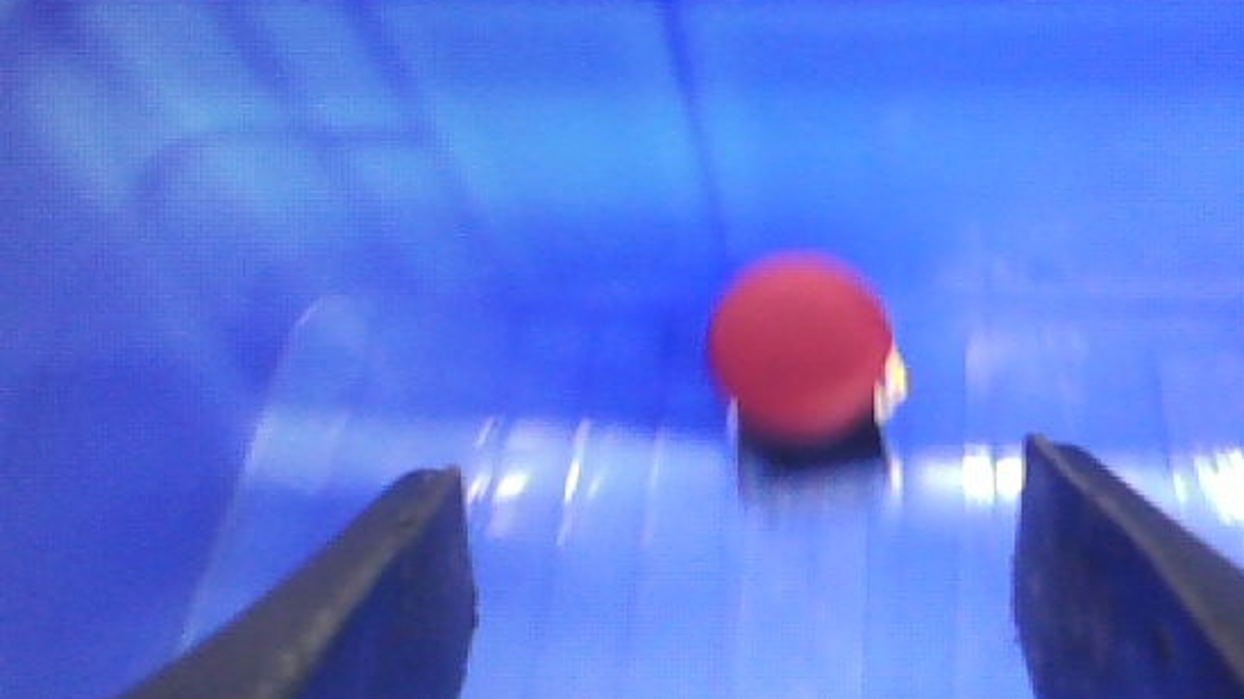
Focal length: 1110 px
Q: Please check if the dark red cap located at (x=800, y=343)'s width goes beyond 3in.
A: No.
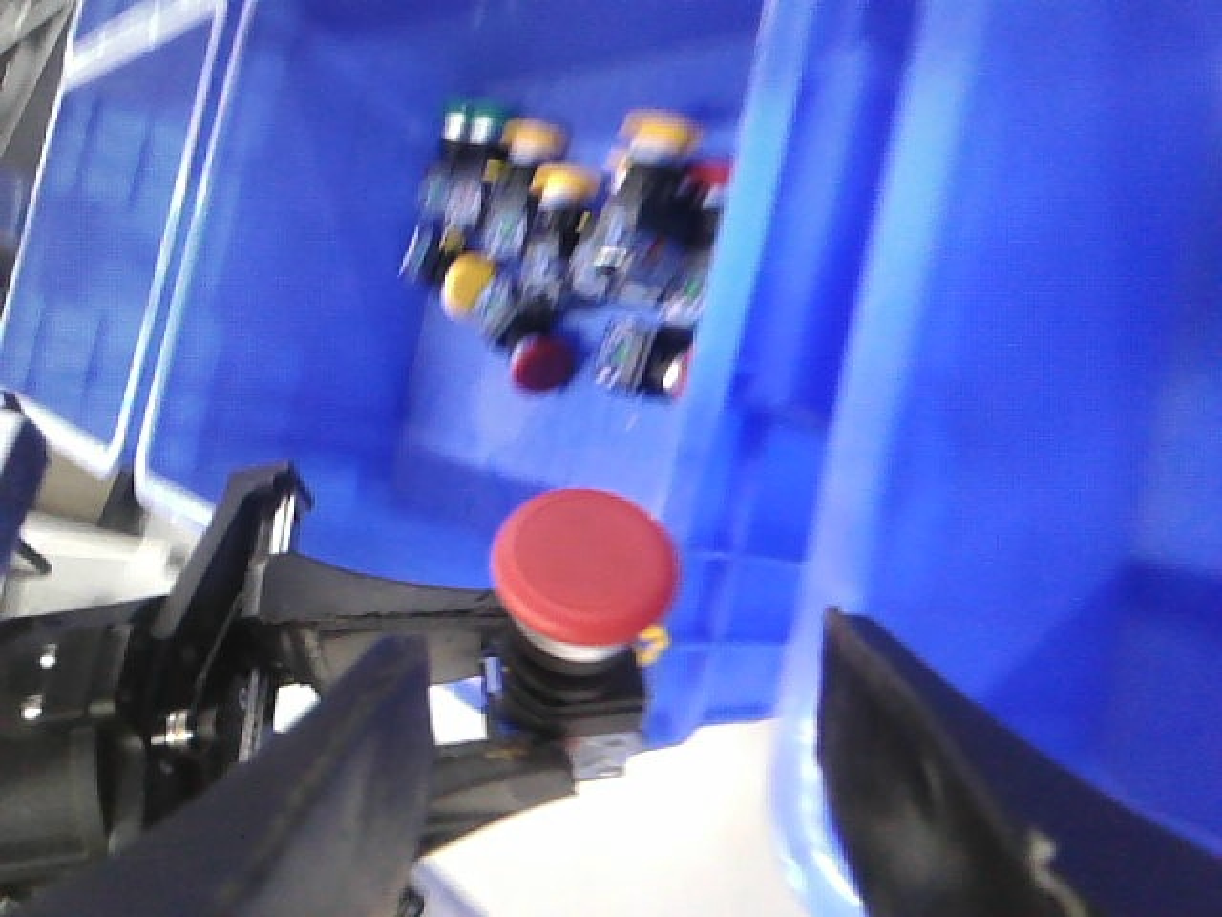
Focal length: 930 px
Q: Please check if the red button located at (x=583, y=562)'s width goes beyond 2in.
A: No.
